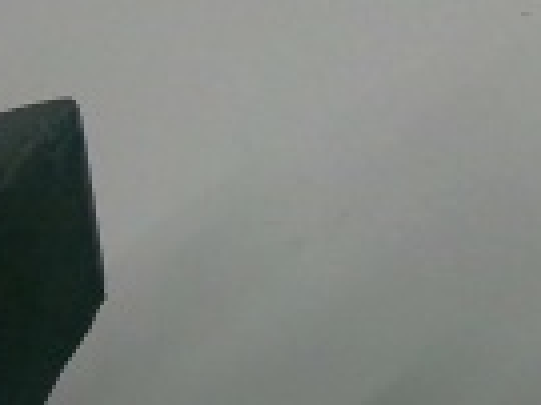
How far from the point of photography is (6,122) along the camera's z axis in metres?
0.10

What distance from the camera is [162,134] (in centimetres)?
16.3

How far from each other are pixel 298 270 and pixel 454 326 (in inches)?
1.07

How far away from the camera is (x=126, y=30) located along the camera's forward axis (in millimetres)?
178

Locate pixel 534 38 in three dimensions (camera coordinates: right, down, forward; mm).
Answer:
(52, -32, 163)

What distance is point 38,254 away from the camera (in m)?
0.09

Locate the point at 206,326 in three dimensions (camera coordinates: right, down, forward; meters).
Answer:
(-0.009, 0.020, 0.140)

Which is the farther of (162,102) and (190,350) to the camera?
(162,102)

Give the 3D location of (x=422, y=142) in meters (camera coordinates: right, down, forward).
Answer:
(0.028, -0.011, 0.154)

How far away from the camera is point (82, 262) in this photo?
3.79 inches

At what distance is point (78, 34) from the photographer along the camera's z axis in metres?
0.18

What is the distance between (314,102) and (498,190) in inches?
1.52

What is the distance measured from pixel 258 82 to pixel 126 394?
6.3 centimetres

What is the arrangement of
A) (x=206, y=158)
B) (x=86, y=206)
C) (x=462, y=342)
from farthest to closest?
1. (x=206, y=158)
2. (x=462, y=342)
3. (x=86, y=206)

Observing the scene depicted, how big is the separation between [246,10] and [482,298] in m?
0.08

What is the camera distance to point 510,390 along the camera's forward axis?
0.416 ft

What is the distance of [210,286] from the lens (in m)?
0.14

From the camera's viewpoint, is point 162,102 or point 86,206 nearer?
point 86,206

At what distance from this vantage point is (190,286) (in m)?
0.14

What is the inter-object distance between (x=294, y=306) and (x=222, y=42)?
0.06m

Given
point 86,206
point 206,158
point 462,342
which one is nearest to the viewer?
point 86,206

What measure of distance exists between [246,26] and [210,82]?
1.6 cm

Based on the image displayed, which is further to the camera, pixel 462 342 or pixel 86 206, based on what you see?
pixel 462 342
